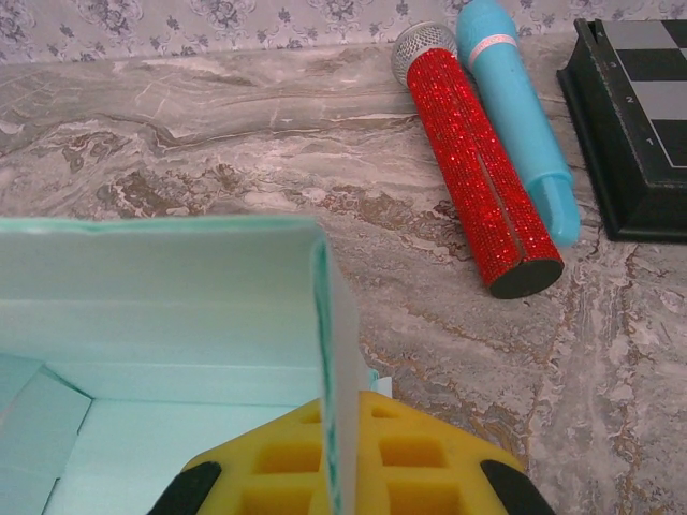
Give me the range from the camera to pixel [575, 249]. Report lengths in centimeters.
24.0 cm
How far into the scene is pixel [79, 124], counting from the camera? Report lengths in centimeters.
35.7 cm
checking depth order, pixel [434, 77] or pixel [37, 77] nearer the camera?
Pixel [434, 77]
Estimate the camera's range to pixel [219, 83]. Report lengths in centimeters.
37.7 cm
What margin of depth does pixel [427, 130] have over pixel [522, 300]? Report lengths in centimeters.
5.5 cm
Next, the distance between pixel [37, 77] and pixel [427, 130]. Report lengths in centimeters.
39.4 cm
